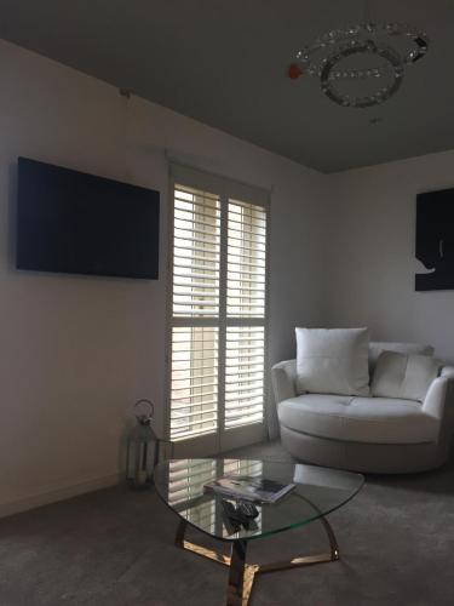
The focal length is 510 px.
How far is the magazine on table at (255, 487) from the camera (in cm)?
211.1
